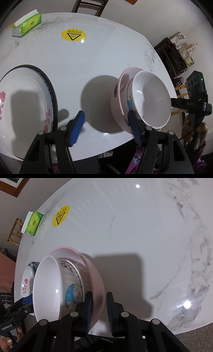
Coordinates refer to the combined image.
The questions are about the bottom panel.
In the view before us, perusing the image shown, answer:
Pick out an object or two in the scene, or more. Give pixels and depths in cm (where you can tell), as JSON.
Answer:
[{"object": "white bowl", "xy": [46, 288], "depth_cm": 15.5}, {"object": "desk", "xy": [133, 226], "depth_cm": 18.9}, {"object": "pink bowl", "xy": [94, 280]}]

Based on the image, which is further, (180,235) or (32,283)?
(32,283)

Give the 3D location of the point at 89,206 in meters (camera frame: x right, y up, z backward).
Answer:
(-0.046, 0.173, -0.263)

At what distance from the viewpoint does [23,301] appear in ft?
0.60

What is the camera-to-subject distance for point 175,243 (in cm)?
14.6

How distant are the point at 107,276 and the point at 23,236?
0.81 metres

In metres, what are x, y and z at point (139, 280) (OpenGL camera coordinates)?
(0.055, -0.025, -0.164)

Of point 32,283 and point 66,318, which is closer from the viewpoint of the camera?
point 66,318

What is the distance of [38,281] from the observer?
0.15 meters

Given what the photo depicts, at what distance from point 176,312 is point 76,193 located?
1.556ft

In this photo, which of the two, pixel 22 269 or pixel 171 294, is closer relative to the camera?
pixel 171 294

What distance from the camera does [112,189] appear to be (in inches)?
9.42

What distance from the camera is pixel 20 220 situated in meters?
1.05

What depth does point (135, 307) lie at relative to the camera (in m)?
0.16

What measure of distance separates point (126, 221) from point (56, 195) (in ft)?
1.66

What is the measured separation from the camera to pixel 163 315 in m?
0.13

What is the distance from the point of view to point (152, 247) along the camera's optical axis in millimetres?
165

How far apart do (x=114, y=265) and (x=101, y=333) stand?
13.8cm
